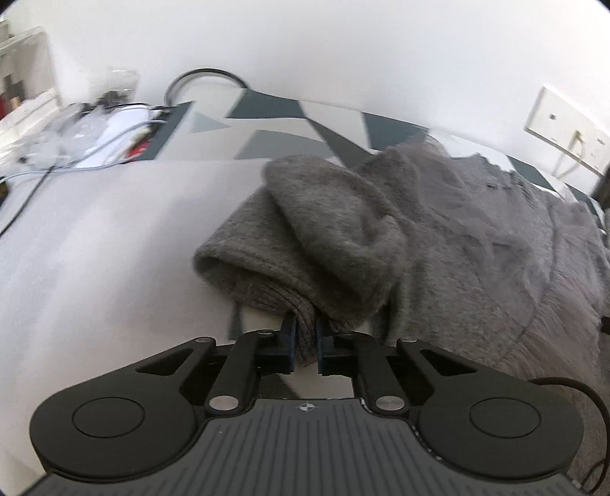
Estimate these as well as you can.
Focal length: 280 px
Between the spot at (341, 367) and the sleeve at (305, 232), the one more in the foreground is the spot at (341, 367).
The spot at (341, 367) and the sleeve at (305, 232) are 7.8 cm apart.
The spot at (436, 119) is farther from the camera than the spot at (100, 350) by 23.7 cm.
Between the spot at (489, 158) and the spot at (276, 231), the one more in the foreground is the spot at (276, 231).
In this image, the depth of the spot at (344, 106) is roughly 39.0 cm.
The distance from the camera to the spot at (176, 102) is 37.8 cm.
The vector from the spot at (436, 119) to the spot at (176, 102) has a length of 41.5 cm.
